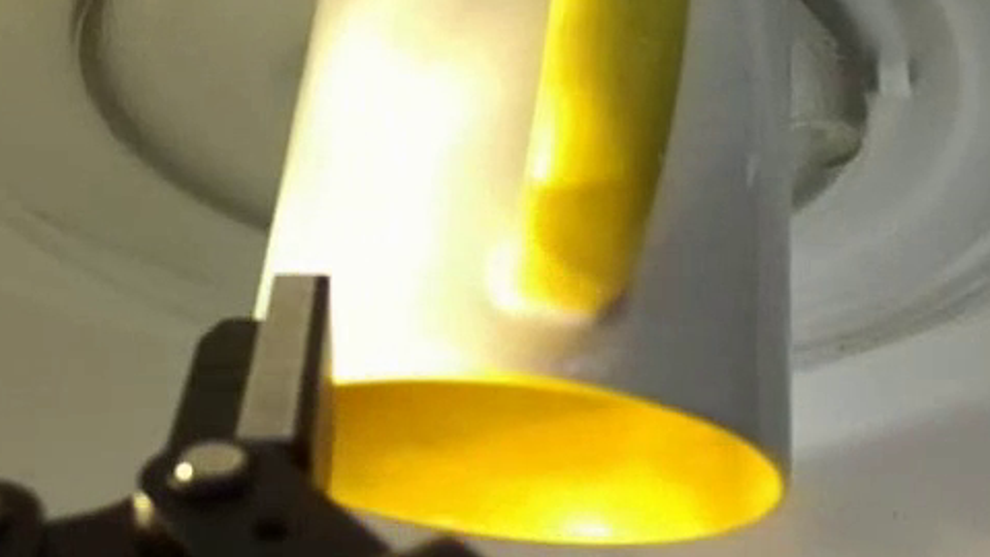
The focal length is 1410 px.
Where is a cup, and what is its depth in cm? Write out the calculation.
Position in the image: (454, 36)
Endpoints: (289, 140), (786, 147)
Apparent span = sqrt((786 - 289)^2 + (147 - 140)^2) = 497 px
Actual span: about 7.6 cm
Distance from the camera = focal length * actual span / apparent span = 1410 * 7.6 / 497 = 21.6 cm
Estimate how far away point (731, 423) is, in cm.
18.8
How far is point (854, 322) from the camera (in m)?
0.37
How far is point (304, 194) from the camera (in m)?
0.21
